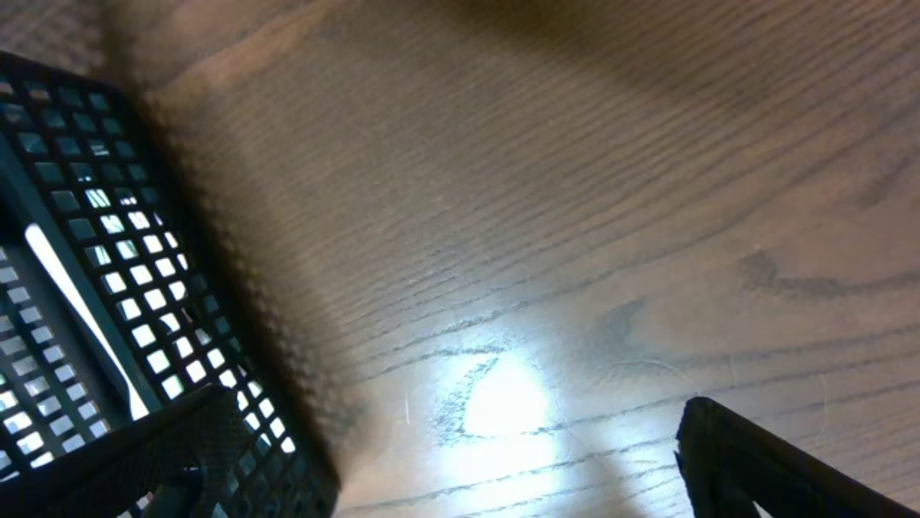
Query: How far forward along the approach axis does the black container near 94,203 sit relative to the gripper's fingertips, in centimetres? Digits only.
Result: 11.0
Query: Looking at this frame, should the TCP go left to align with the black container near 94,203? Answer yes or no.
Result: Yes.
